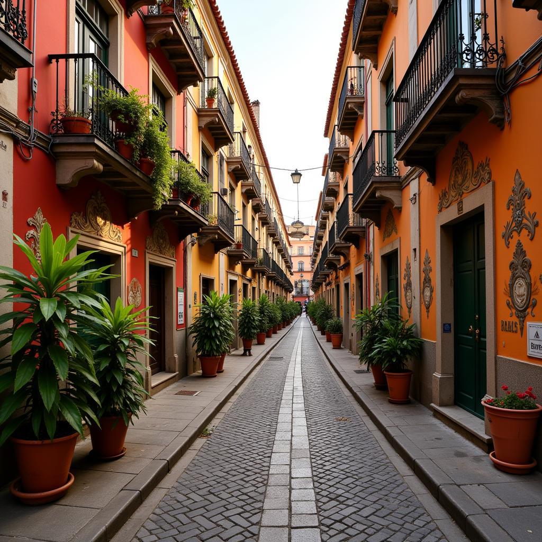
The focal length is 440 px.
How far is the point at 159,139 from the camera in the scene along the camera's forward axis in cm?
668

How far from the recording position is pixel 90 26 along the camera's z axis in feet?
21.3

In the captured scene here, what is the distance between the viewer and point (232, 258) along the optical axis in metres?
16.3

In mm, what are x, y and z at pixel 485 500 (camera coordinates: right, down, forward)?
(1780, 1908, 3619)

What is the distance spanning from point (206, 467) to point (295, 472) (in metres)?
1.00

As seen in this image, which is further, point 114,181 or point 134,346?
point 114,181

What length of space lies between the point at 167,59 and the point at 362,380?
810cm

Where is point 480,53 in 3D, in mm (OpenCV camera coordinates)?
(2262, -2348, 4703)

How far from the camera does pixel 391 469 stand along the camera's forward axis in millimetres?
4820

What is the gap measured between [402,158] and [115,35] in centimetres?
498

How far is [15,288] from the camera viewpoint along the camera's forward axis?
379 cm

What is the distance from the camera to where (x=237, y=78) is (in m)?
16.4

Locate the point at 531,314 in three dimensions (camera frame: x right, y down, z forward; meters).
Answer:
(2.51, 0.42, 4.20)

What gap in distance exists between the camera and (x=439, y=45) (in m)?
6.02

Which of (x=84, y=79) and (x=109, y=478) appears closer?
(x=109, y=478)

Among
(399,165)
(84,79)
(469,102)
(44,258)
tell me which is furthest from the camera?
(399,165)

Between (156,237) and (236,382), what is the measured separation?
11.9 feet

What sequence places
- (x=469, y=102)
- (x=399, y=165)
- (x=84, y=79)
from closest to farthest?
(x=469, y=102), (x=84, y=79), (x=399, y=165)

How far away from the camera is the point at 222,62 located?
570 inches

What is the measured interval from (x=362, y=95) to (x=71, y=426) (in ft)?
37.6

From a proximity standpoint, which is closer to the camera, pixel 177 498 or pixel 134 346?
pixel 177 498

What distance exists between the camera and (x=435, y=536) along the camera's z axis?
134 inches

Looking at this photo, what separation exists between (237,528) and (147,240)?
228 inches
